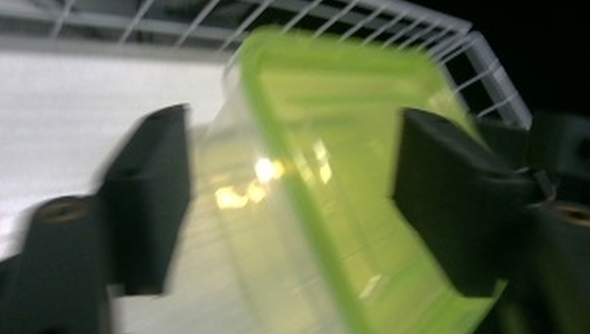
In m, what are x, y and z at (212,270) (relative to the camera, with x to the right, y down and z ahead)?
(-0.029, 0.036, 0.147)

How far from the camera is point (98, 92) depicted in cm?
14.2

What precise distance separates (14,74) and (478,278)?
0.139m

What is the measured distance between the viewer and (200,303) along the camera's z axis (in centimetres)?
13.9

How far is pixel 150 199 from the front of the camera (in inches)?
2.73

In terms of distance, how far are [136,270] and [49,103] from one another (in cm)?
8.5

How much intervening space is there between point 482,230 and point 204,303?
3.71 inches

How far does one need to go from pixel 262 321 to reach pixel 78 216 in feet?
0.330

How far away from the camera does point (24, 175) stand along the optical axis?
11.6 centimetres

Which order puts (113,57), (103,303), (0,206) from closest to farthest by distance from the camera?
(103,303) → (0,206) → (113,57)

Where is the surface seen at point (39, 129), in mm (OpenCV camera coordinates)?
(-79, -12, 124)

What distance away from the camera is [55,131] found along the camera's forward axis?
127mm

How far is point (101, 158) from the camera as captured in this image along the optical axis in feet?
0.438

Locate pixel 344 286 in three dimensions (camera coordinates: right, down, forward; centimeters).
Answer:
(1.3, 3.1, 11.2)

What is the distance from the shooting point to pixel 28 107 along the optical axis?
12.4cm

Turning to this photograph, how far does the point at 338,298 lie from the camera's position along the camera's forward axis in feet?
0.361

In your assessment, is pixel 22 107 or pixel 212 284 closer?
pixel 22 107

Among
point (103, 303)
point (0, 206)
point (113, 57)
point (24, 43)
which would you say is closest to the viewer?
point (103, 303)

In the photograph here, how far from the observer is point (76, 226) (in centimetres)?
6.5

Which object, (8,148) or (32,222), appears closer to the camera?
(32,222)

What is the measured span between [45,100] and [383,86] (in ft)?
0.478

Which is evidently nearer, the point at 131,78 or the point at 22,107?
the point at 22,107
